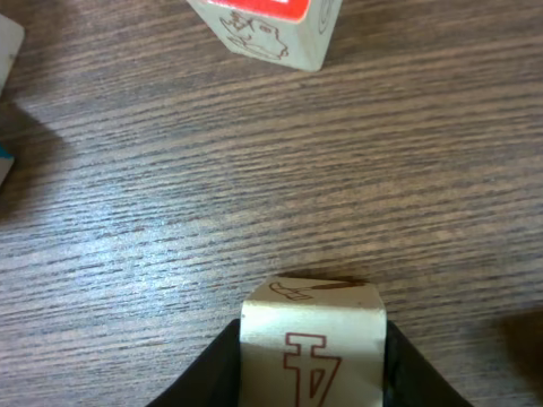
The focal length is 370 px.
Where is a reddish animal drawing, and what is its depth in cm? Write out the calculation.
Location: (256, 35)
Opposite edges: (220, 19), (287, 52)
Span in the image = √((287 − 220)² + (52 − 19)²) = 75 px
Real span ≈ 1.9 cm
Distance = focal length × real span ÷ span in the image = 370 × 1.9 ÷ 75 = 9.4 cm
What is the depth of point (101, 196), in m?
0.118
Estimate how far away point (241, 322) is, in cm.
8.0
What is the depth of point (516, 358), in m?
0.101
